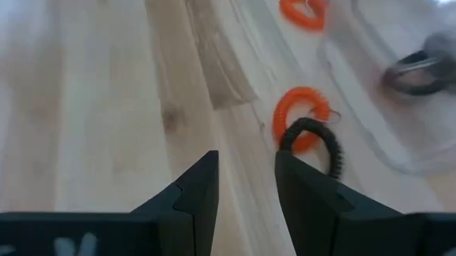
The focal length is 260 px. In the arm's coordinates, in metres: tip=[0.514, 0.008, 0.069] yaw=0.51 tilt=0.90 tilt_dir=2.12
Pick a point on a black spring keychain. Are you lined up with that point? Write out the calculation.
Black spring keychain: at (445, 58)
Where the gripper would land if it went straight down: (242, 202)
Gap right in the picture ≈ 0.165 m
Gap up in the picture ≈ 0.104 m
Picture right, in the arm's axes = (cos(yaw), sin(yaw)) = (cos(0.51), sin(0.51)) = (0.873, 0.488)
Picture up, in the arm's axes = (-sin(yaw), cos(yaw)) = (-0.488, 0.873)
Move = gap right × picture right + gap up × picture up = 0.165 × (0.873, 0.488) + 0.104 × (-0.488, 0.873) = (0.093, 0.171) m
Goal = tip + move = (0.514, 0.008) + (0.093, 0.171) = (0.607, 0.179) m
Distance to move = √(0.093² + 0.171²) = 0.195 m
Lined up (within 0.02 m)? 0.195 ≥ 0.02, so no
